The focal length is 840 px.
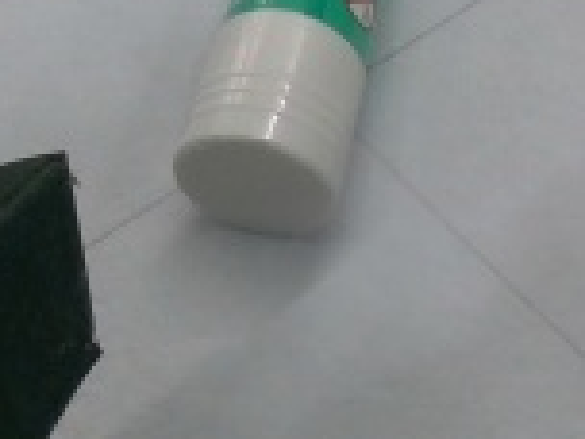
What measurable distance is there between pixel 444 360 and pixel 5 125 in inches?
3.42

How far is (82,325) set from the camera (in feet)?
0.327

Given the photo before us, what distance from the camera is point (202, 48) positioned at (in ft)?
0.534

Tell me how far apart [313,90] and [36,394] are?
0.201ft

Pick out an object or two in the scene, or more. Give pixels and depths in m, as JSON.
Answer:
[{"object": "glue stick", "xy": [309, 9], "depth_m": 0.134}]

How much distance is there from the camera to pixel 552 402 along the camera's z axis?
0.405 ft

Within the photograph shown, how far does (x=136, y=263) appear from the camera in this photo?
0.454 feet

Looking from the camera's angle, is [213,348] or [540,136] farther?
[540,136]

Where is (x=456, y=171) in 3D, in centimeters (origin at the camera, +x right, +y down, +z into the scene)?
(2.9, -0.8, 14.7)

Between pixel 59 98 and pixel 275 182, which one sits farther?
pixel 59 98

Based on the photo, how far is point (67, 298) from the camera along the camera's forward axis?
96 millimetres

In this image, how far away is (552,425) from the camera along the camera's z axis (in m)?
0.122

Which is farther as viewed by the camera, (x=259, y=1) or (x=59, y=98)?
(x=59, y=98)

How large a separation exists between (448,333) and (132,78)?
75mm

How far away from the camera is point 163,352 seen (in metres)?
0.130

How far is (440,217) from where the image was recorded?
14.2cm

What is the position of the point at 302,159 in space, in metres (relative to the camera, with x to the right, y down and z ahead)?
(0.002, -0.008, 0.122)

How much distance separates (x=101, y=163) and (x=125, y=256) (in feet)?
0.063
